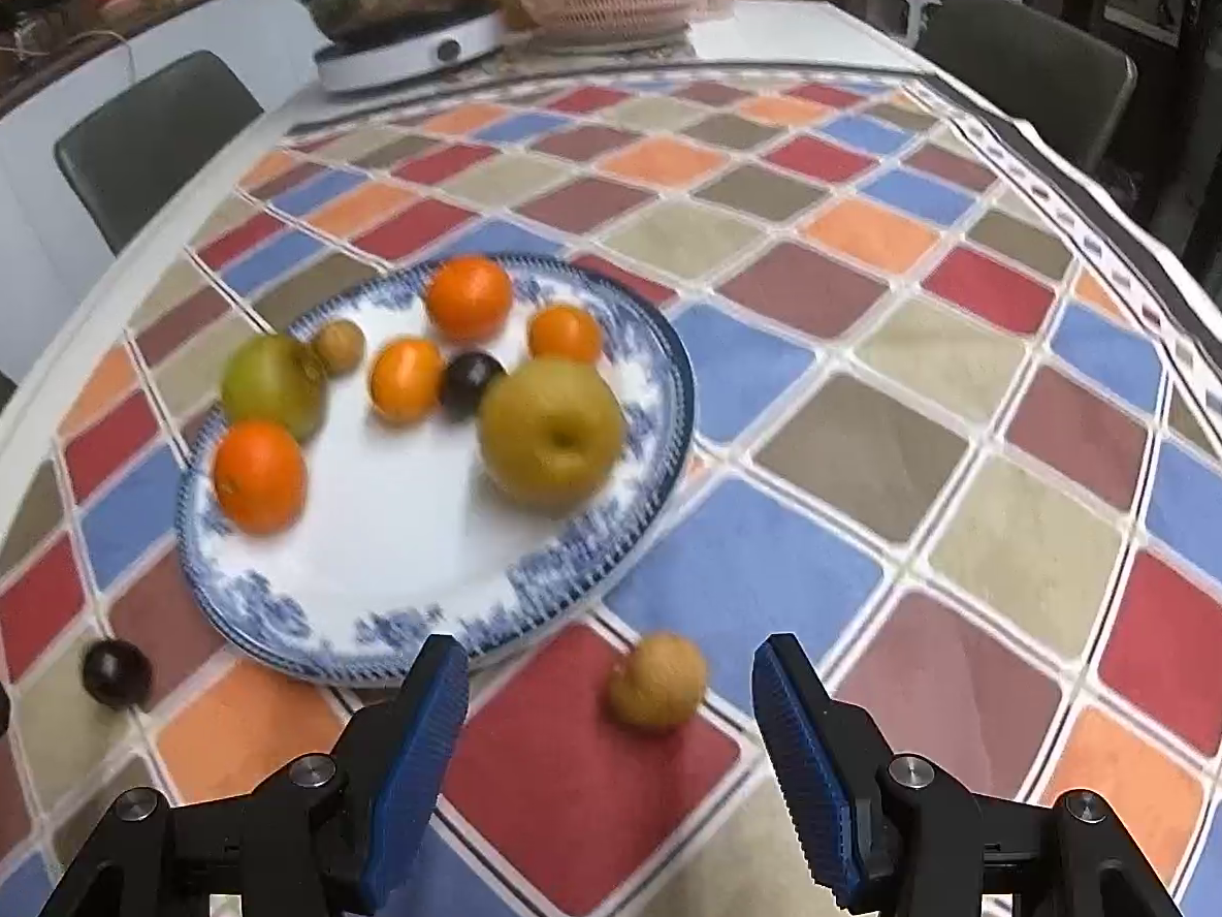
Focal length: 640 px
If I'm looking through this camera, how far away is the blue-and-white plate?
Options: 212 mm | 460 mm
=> 212 mm
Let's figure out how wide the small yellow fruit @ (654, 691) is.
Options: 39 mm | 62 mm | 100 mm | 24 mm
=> 24 mm
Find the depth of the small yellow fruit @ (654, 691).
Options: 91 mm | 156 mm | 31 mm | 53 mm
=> 156 mm
